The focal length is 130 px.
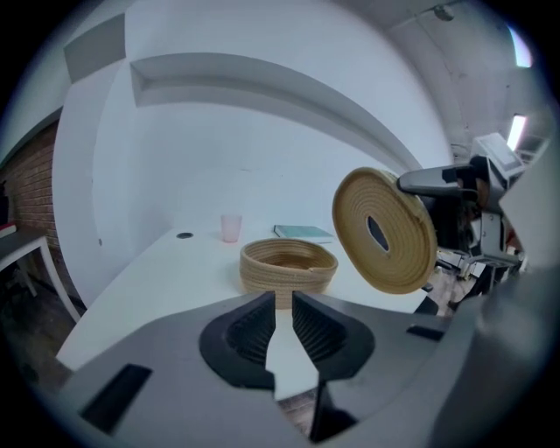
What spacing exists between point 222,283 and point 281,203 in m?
0.47

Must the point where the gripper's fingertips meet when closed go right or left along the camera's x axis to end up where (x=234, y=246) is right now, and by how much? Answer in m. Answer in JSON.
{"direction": "left", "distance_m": 0.174}

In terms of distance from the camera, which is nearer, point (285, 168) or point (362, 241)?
point (362, 241)

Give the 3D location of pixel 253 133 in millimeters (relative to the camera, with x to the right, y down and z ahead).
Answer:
(-126, -400, 512)

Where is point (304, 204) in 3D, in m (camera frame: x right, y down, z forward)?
(0.123, -0.102, 0.691)

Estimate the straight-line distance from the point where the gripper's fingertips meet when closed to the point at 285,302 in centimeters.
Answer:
13.4

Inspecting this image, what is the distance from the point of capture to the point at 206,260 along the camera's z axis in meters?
0.33

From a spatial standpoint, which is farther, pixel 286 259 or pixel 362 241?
pixel 286 259

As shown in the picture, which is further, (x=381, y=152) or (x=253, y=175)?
(x=381, y=152)

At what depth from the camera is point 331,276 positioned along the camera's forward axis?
24.0 cm

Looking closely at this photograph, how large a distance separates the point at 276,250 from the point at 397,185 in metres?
0.28

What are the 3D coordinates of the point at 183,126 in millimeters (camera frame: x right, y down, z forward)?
(-414, -410, 404)

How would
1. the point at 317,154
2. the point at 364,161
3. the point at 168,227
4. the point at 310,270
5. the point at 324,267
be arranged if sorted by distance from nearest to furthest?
the point at 310,270
the point at 324,267
the point at 168,227
the point at 317,154
the point at 364,161

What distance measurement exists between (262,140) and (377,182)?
0.53 metres

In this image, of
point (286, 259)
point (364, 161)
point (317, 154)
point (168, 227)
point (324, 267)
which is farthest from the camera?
point (364, 161)

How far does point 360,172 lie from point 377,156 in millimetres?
924

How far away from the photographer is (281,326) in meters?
0.18

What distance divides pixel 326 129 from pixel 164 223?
938mm

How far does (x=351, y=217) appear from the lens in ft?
0.76

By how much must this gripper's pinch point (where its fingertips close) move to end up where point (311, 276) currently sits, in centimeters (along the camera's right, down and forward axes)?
(4.1, 3.5, 10.0)

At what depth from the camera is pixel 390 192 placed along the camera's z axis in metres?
0.15

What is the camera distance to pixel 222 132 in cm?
46.9

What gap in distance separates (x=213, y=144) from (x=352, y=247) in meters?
0.62

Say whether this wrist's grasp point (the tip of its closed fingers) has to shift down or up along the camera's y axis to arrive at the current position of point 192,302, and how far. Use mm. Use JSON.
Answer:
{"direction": "down", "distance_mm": 89}

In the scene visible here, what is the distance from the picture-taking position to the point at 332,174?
69.7 cm

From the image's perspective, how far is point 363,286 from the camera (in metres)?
0.30

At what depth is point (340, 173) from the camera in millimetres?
716
